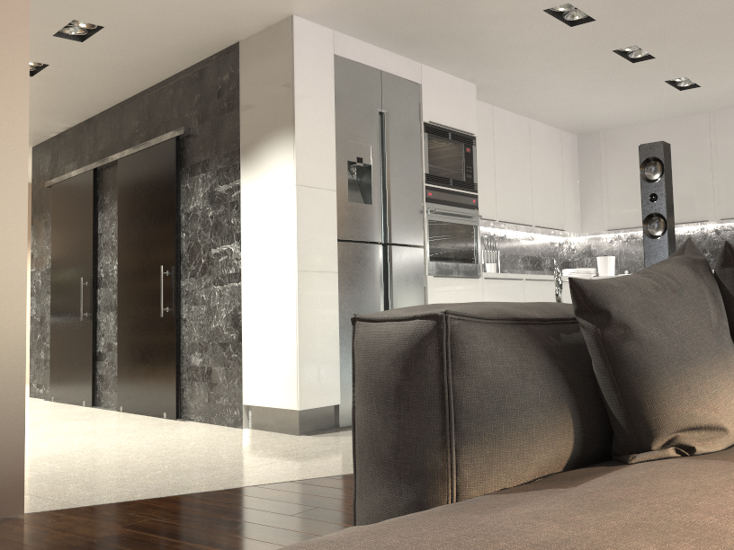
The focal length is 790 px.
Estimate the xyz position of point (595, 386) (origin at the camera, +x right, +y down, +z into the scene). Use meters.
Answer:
(0.41, 0.20, 1.39)

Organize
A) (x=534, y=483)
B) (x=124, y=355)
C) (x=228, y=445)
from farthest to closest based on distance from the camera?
(x=124, y=355) > (x=228, y=445) > (x=534, y=483)

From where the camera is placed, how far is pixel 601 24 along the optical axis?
4.87 metres

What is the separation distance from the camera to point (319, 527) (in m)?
2.63

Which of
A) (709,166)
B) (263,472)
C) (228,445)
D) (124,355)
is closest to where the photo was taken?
(263,472)

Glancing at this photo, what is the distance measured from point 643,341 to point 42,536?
2.23m

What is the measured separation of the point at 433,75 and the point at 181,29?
177 cm

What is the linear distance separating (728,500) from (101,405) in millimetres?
6582

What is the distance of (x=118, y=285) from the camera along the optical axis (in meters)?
6.62

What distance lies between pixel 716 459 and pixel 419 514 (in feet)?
1.60

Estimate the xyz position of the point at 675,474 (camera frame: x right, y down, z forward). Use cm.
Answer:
(45, 30, 113)

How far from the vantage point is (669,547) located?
81cm

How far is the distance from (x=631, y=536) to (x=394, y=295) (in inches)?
177

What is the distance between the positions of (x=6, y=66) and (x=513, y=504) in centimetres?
281

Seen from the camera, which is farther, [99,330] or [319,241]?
[99,330]

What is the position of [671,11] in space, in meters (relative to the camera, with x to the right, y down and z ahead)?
(1.86, -1.63, 4.63)

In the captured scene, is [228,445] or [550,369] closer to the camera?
[550,369]

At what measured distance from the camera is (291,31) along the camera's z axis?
190 inches

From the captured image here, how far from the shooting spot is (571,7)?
182 inches

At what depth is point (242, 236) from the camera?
5.21 meters

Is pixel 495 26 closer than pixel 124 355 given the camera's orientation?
Yes

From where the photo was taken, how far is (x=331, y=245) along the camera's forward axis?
4937 mm

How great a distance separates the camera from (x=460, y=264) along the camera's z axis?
5915 mm
